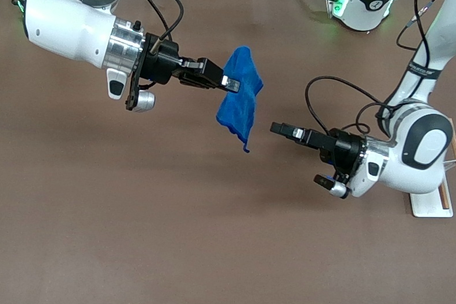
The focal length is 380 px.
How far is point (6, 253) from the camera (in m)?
1.052
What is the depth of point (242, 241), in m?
1.047
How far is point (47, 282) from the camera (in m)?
1.015
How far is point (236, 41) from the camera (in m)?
1.273
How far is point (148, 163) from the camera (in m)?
1.139
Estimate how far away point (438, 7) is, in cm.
131.5
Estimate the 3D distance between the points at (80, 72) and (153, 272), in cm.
68.1
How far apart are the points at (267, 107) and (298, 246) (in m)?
0.430
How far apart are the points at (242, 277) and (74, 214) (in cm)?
50.6
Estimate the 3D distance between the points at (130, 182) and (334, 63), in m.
0.760
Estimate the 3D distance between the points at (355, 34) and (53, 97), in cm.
102.6
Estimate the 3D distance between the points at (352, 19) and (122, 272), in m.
1.077
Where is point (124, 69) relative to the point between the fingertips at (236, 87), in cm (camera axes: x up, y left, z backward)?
1.5, 18.9, 8.4
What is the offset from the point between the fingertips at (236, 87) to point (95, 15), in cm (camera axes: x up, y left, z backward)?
9.0, 22.6, 11.8
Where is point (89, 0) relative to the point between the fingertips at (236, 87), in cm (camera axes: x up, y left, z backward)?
11.6, 23.7, 11.0
